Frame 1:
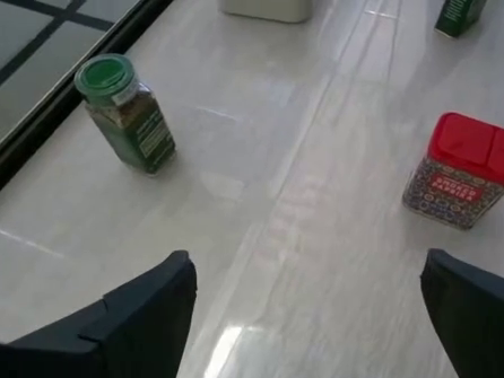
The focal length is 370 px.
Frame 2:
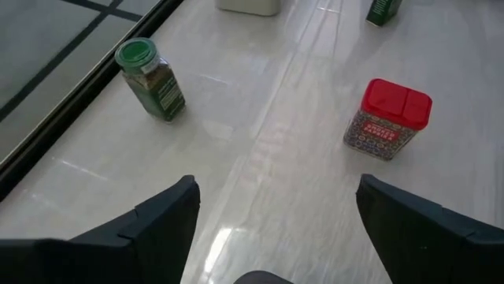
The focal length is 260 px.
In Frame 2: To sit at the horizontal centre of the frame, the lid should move left.
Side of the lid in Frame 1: right.
